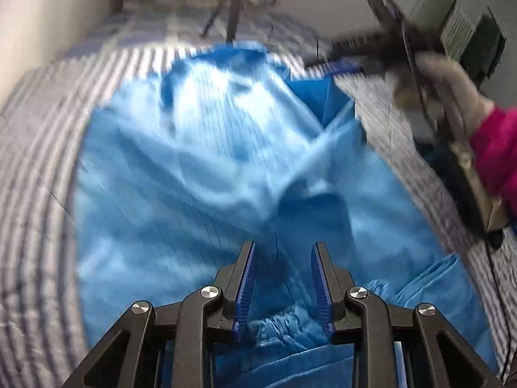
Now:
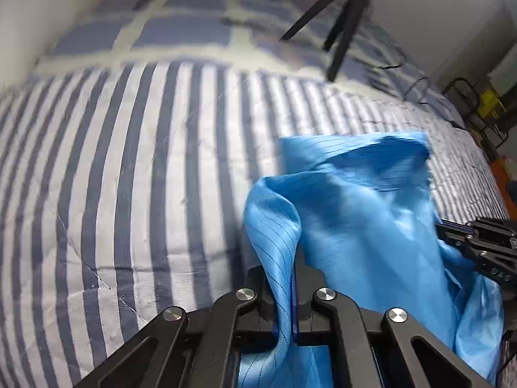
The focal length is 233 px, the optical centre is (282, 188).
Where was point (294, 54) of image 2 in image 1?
[206, 42]
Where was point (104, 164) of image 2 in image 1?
[100, 78]
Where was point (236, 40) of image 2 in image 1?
[169, 40]
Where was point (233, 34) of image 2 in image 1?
[168, 38]
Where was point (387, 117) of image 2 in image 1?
hidden
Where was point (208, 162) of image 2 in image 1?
[143, 73]
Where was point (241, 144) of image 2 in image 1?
[159, 68]
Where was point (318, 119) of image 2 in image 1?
hidden
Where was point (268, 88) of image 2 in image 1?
[179, 53]
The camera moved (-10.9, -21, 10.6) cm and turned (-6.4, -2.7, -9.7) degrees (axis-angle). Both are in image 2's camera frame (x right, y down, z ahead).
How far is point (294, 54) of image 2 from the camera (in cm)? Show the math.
Match in image 1: (206, 42)
Lens distortion: too large to triangulate
Estimated depth ≈ 27.7 cm
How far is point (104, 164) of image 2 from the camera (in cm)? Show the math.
Match in image 1: (100, 78)
Lens distortion: too large to triangulate
Estimated depth ≈ 11.4 cm
